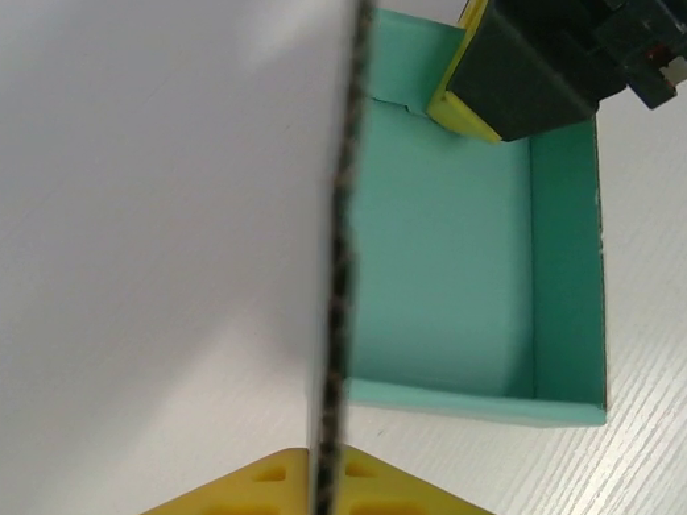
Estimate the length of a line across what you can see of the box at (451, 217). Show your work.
Physical size ≈ 10.7 cm
Edge pixels: (354, 217), (599, 219)
Size in pixels = √((599 - 354)² + (219 - 217)²) = 245 px
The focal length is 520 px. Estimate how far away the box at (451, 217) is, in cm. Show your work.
Depth = focal length × physical size / size in pixels = 520 × 10.7 / 245 = 22.7 cm
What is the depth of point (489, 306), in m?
0.24
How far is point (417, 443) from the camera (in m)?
0.23
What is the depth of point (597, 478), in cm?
22.9
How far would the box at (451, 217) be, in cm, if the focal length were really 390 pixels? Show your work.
Depth = focal length × physical size / size in pixels = 390 × 10.7 / 245 = 17.0 cm
